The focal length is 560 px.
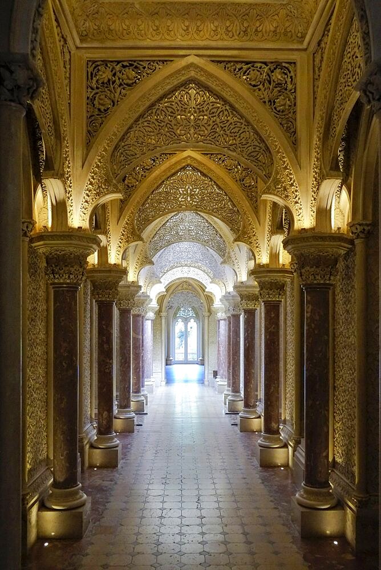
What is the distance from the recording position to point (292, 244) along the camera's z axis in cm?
607

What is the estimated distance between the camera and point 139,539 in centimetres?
577

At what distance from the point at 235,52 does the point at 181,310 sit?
27757 millimetres

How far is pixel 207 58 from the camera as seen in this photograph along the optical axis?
237 inches

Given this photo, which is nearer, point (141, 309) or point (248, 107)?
point (248, 107)

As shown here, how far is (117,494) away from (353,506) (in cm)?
327

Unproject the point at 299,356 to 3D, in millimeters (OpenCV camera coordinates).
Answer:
(1592, 1043, 8156)

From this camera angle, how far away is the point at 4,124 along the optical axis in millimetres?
3186

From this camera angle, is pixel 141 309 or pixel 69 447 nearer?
pixel 69 447

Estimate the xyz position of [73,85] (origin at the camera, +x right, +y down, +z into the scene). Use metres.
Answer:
(-1.24, -2.11, 5.93)

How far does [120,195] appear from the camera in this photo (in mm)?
6367

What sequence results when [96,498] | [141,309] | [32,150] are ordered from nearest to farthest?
1. [32,150]
2. [96,498]
3. [141,309]

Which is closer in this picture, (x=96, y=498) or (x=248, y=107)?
(x=248, y=107)

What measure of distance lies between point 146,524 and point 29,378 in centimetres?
212

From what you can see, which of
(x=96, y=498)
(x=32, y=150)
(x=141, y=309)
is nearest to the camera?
(x=32, y=150)

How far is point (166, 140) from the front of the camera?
654 centimetres

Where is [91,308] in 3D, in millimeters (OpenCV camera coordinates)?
(-1719, 401, 9719)

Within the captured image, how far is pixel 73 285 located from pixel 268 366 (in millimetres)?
3912

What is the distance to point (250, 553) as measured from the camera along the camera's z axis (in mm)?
5418

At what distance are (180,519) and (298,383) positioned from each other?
2.75 m

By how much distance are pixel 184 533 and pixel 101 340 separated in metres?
3.49

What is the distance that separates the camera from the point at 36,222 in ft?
20.5

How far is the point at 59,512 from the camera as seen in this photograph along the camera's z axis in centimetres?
573
